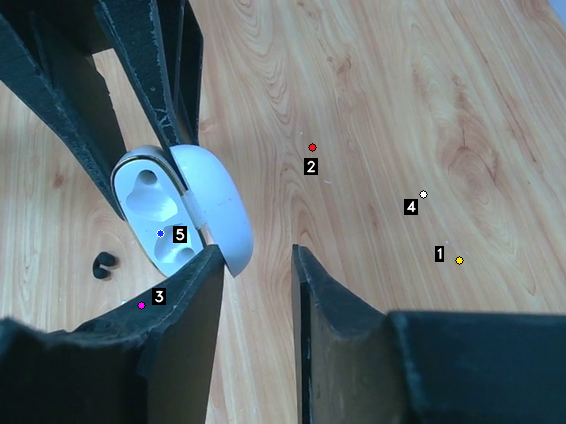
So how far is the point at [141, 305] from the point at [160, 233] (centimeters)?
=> Estimated: 5.4 cm.
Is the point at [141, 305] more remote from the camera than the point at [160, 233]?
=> No
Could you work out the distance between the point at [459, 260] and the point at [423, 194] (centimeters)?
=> Best guess: 7.0 cm.
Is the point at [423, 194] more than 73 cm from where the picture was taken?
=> No
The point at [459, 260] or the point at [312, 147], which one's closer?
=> Closer: the point at [459, 260]
